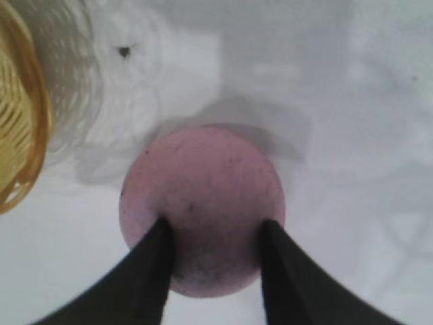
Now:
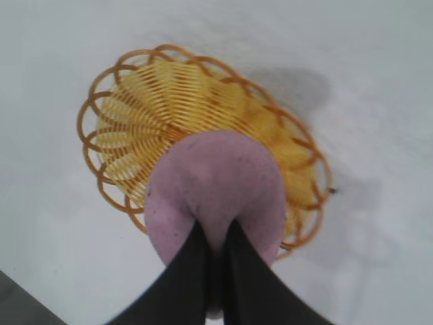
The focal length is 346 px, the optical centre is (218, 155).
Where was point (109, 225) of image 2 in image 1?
out of view
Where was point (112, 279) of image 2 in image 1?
out of view
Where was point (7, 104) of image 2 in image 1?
out of view
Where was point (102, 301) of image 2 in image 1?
out of view
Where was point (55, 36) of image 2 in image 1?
out of view
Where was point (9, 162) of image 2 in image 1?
out of view
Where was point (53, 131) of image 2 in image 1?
out of view
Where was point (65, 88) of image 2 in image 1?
out of view
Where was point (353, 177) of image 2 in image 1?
[176, 35]
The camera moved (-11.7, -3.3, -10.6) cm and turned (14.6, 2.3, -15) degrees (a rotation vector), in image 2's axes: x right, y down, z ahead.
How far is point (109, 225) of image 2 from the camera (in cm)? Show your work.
Match in image 1: out of view, so can't triangulate
Estimated depth ~ 30.6 cm
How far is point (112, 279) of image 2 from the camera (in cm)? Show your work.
Match in image 1: out of view, so can't triangulate
Estimated depth ~ 31.0 cm
